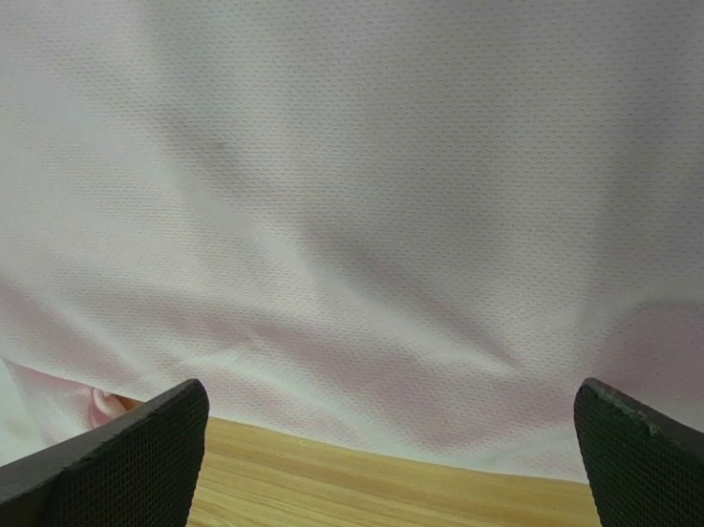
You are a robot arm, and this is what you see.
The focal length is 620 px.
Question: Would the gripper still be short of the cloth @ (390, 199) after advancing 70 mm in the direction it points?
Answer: no

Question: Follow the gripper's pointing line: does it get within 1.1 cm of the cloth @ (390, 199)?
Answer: no

